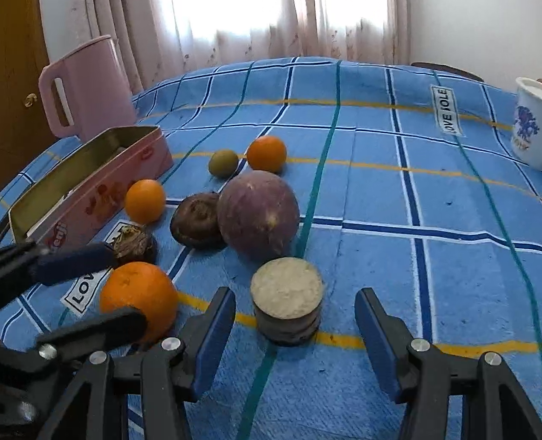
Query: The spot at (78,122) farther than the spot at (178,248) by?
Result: About 21.8 cm
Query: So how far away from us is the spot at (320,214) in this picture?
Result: About 18.2 cm
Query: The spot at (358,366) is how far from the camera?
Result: About 10.1 cm
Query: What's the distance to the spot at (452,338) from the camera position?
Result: About 9.6 cm
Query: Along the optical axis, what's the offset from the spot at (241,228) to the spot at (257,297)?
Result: About -2.7 cm
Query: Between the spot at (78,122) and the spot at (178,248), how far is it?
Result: About 45.0 cm
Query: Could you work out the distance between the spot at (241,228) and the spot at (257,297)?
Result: About 4.0 cm
